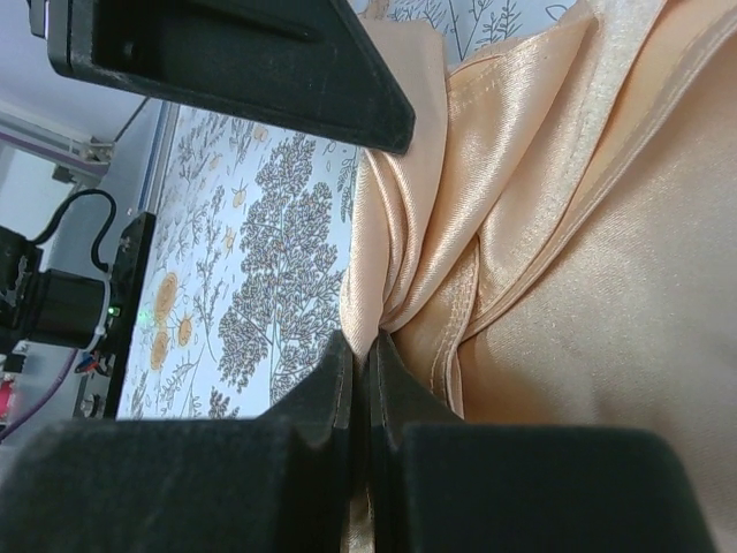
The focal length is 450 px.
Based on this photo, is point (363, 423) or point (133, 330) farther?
point (133, 330)

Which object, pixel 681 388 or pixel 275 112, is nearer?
pixel 681 388

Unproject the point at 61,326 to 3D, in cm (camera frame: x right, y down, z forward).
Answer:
(-24.8, 3.6, 36.1)

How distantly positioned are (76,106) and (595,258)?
27.45 inches

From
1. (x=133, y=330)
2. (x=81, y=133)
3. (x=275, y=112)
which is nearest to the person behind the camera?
(x=275, y=112)

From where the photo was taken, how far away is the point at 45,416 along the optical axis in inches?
19.46

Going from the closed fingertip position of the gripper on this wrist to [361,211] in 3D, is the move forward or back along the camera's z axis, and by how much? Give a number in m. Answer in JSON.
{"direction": "back", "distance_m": 0.019}

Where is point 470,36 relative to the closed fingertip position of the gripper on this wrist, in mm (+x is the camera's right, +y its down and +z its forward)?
(41, -116, 27)

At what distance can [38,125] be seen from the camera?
0.616 m

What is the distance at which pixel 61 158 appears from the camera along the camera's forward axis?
635 millimetres

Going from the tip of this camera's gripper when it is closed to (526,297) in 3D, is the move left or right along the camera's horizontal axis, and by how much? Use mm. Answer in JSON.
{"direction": "right", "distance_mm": 46}

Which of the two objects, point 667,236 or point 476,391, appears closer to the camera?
point 667,236

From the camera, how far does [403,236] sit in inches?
5.20

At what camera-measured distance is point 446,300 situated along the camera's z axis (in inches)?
5.49

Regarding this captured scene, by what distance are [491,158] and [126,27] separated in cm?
9.8

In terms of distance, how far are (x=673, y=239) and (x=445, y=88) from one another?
7.7cm

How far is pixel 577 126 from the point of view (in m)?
0.122

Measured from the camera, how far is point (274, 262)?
23.6 centimetres

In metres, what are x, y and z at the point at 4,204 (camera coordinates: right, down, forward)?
(-0.906, -0.192, 1.111)

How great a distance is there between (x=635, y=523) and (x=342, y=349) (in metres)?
0.095

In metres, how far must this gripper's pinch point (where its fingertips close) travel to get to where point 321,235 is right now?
0.078

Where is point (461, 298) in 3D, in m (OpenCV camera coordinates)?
(0.028, 0.005, 0.137)

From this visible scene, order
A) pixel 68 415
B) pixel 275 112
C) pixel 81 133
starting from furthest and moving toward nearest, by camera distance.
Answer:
pixel 81 133 → pixel 68 415 → pixel 275 112

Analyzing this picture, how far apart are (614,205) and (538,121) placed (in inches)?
1.23

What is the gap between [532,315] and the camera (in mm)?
126

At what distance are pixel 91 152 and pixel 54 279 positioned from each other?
377 mm

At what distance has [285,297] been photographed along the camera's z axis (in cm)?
22.0
